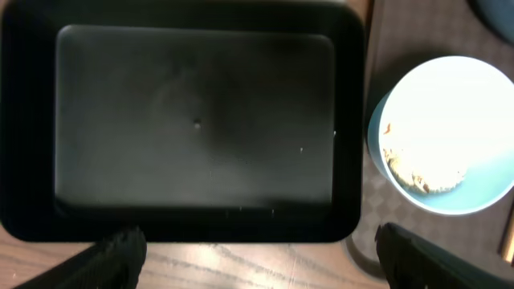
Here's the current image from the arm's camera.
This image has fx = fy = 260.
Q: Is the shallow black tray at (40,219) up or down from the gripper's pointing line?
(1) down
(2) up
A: 1
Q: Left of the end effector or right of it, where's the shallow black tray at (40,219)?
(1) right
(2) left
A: 2
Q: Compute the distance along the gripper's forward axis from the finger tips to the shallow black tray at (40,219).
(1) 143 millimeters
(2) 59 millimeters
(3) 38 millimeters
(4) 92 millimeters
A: 4
